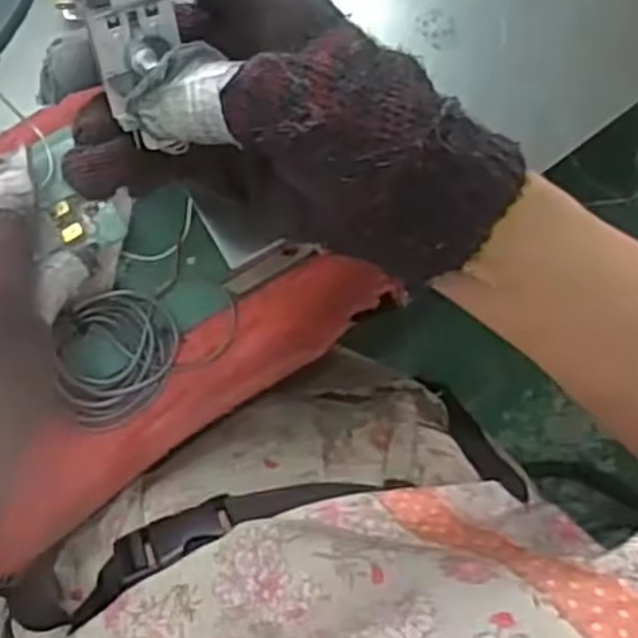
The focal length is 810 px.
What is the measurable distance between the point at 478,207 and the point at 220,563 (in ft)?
0.59

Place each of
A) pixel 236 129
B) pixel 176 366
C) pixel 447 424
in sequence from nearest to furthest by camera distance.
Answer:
1. pixel 236 129
2. pixel 176 366
3. pixel 447 424

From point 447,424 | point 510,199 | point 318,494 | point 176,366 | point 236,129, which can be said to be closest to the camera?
point 236,129

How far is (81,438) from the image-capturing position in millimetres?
459

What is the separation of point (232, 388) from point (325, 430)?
0.185 feet

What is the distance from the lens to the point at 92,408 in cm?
45.7

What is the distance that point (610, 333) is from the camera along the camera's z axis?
0.36 metres

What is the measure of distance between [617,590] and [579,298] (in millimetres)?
112

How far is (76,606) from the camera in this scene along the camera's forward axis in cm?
39.7

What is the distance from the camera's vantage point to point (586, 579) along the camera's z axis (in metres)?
0.28

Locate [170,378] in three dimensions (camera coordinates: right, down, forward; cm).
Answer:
(-8.6, 3.3, 46.9)

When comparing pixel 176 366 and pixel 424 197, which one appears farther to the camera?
pixel 176 366

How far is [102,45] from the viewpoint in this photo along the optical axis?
255 millimetres

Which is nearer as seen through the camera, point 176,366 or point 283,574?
point 283,574

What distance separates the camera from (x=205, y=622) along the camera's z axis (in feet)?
1.10

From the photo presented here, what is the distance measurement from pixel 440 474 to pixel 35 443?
21.6cm

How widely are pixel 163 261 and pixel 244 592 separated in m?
0.19

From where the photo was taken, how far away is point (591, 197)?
1484 mm

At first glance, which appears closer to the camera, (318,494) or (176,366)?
(318,494)

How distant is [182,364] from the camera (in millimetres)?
471

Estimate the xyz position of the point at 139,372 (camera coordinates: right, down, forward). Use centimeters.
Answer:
(-10.2, 2.9, 46.3)

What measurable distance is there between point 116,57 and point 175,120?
1.21 inches

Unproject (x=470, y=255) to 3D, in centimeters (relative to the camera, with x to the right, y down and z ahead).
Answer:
(5.1, -2.4, 30.0)
